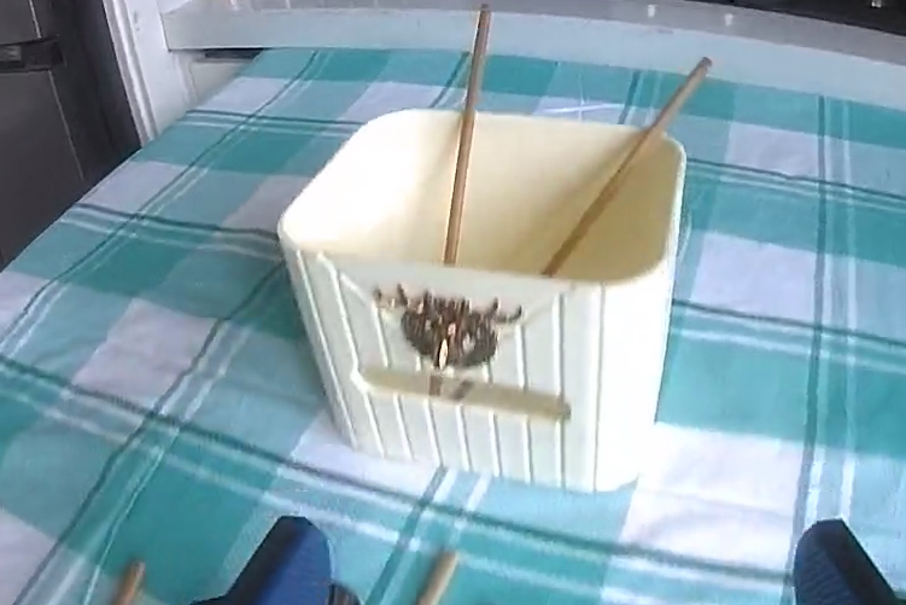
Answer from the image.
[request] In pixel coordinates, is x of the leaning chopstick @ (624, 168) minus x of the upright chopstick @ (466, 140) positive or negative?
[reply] positive
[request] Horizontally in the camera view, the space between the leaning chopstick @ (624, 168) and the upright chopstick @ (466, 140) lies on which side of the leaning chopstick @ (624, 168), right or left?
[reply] left
